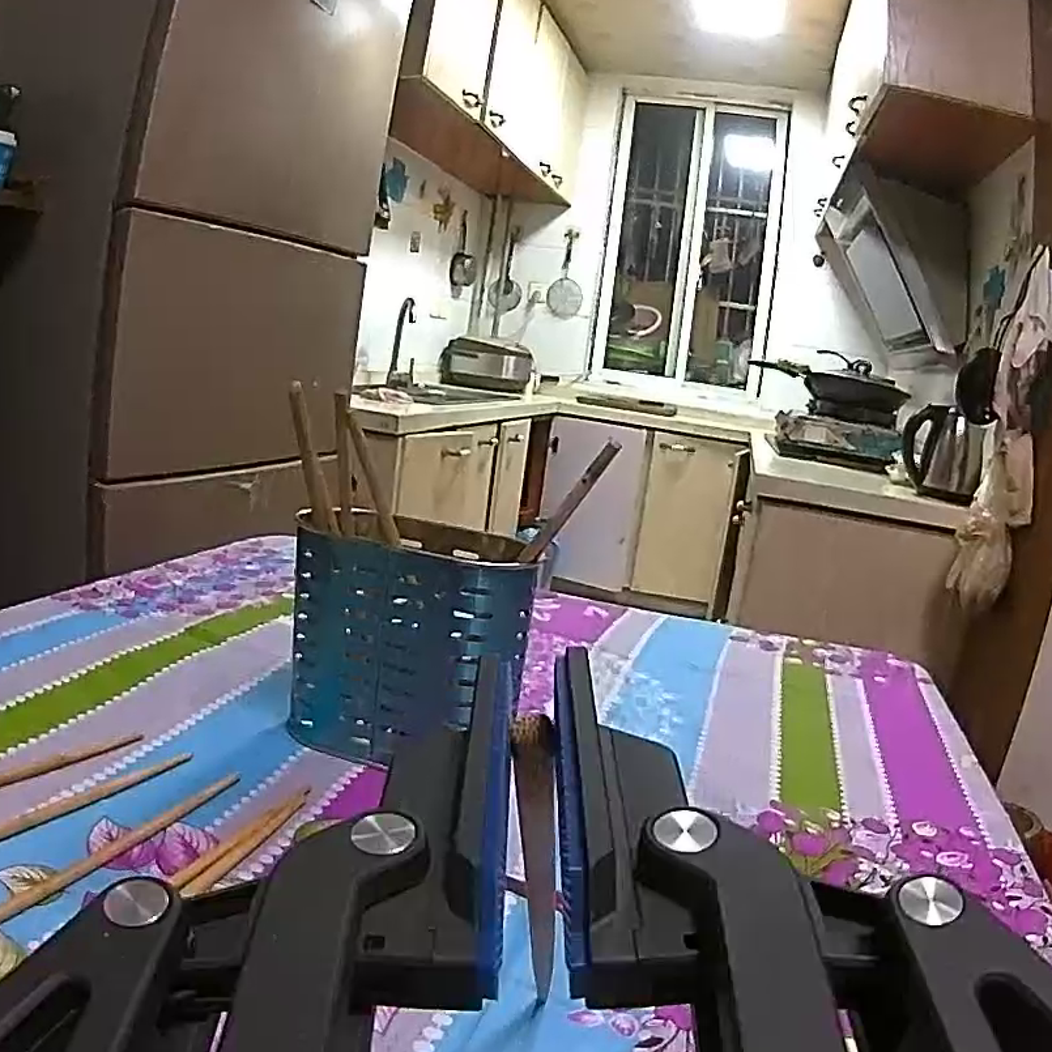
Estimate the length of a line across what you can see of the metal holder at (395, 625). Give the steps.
True size ≈ 15.5 cm
Edges: (382, 764), (422, 520)
Size in the image = sqrt((422 - 382)^2 + (764 - 520)^2) = 247 px
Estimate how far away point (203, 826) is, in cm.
35.8
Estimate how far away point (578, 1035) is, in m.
0.25
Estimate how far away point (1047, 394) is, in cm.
124.8
